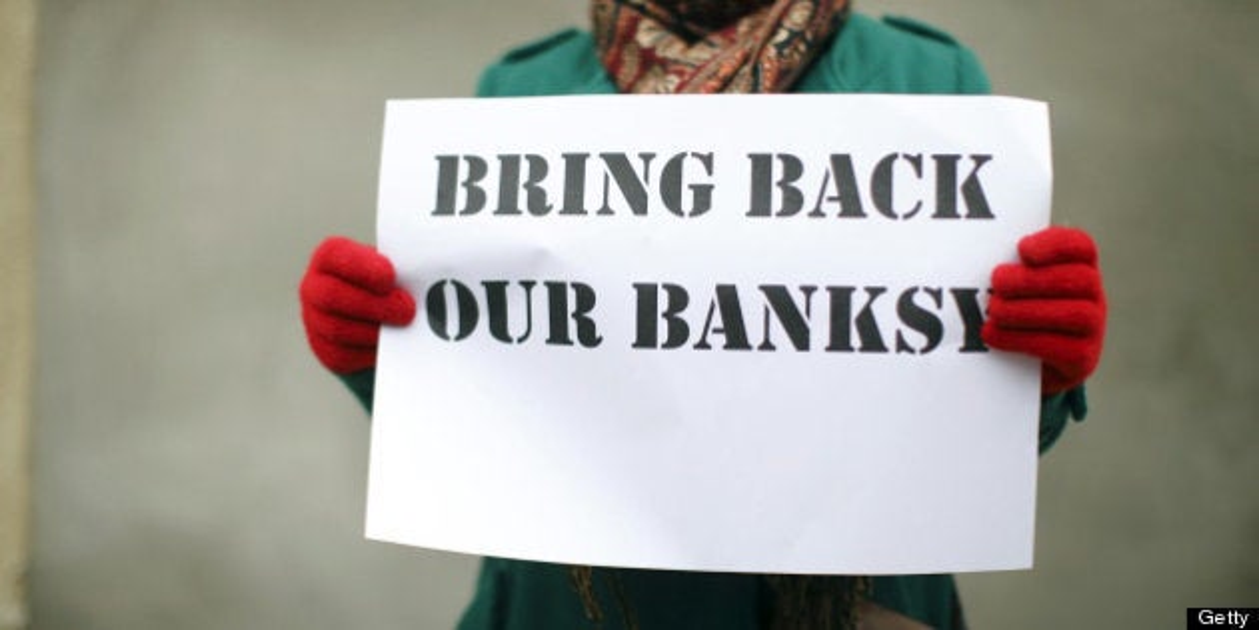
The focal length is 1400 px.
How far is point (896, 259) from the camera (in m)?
0.890
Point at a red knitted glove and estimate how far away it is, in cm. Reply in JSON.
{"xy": [1050, 307], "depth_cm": 84.9}
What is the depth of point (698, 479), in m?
0.901
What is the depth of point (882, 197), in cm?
89.7
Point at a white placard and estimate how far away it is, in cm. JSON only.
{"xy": [708, 331], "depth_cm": 90.2}
